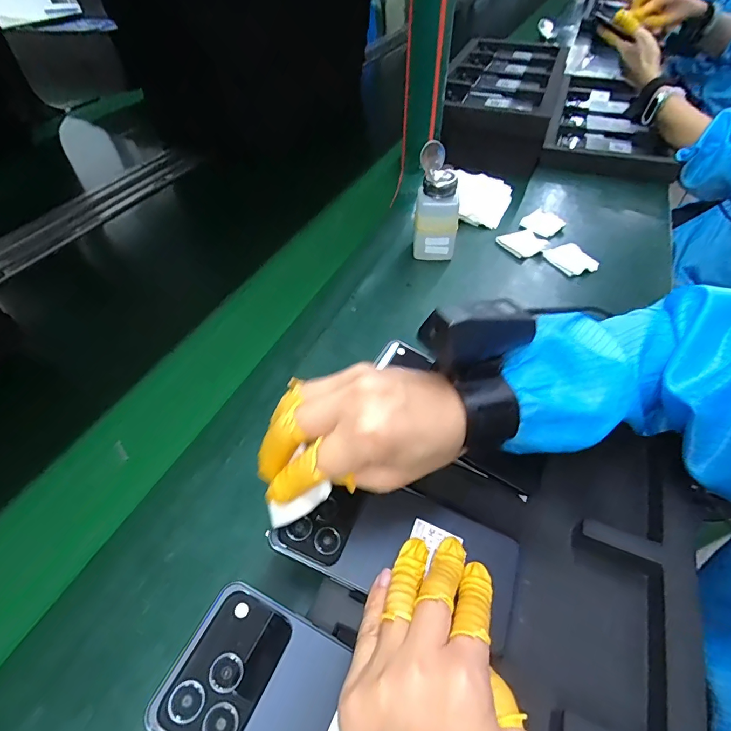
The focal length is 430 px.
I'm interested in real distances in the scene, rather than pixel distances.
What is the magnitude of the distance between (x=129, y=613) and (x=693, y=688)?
0.360 meters

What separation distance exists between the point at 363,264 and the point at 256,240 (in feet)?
2.312

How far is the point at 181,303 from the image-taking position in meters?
1.300

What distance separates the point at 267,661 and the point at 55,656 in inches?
6.16

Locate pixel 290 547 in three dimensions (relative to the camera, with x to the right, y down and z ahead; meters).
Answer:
(-0.048, 0.116, 0.272)

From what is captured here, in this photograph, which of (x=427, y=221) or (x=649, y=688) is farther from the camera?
(x=427, y=221)

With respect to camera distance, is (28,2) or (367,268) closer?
(367,268)

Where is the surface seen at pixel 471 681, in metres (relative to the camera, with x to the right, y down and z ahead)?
(0.050, 0.148, 0.199)

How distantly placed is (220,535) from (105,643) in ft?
0.303

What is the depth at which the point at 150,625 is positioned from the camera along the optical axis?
0.940 ft

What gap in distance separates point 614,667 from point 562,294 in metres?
0.380

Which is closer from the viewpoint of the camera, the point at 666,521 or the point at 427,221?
the point at 666,521

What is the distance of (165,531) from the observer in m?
0.331

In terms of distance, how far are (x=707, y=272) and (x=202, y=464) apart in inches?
36.10

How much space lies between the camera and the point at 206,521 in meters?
0.334

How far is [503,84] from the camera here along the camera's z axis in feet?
2.560

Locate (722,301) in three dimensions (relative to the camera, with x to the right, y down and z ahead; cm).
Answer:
(23.8, -4.3, 28.4)

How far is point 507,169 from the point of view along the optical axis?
689mm

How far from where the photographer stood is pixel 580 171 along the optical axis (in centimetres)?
70.2

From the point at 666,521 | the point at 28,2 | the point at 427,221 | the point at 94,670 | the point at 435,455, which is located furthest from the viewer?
the point at 28,2

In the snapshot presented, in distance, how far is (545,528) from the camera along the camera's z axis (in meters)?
0.316

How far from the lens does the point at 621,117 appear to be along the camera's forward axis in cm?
78.6

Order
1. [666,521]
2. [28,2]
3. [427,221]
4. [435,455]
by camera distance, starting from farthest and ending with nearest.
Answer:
[28,2], [427,221], [666,521], [435,455]
